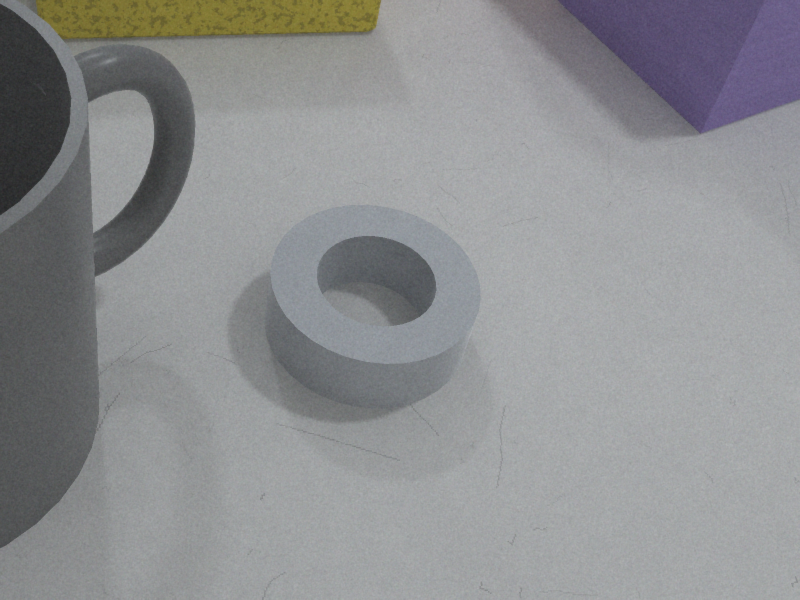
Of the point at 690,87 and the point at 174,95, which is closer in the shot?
the point at 174,95

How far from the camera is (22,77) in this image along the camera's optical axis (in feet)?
0.79

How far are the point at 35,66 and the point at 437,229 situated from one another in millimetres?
123

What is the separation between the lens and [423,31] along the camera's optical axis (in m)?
0.41

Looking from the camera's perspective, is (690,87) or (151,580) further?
(690,87)

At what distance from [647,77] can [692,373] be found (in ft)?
0.44

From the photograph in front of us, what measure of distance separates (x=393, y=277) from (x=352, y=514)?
75 millimetres

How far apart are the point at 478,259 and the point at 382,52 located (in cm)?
10.0

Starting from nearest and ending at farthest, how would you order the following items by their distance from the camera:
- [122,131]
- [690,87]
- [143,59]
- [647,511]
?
[143,59] → [647,511] → [122,131] → [690,87]

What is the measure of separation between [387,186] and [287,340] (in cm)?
8.1

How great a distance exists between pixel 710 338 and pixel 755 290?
0.03 meters

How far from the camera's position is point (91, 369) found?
0.26 metres

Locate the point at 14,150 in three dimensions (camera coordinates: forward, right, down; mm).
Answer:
(258, -87, -34)

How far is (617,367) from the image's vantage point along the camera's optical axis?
0.32 metres

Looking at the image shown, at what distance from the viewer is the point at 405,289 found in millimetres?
322

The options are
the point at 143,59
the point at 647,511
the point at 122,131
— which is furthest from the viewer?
the point at 122,131

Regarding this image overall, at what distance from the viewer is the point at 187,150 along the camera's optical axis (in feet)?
0.91

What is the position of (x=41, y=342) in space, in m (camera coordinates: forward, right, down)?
(0.219, -0.069, 0.008)

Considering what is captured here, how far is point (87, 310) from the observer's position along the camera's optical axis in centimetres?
24.0

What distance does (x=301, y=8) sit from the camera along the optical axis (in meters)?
0.39

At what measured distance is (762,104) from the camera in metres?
0.41

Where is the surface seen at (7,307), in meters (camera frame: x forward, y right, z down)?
(0.203, -0.070, 0.001)
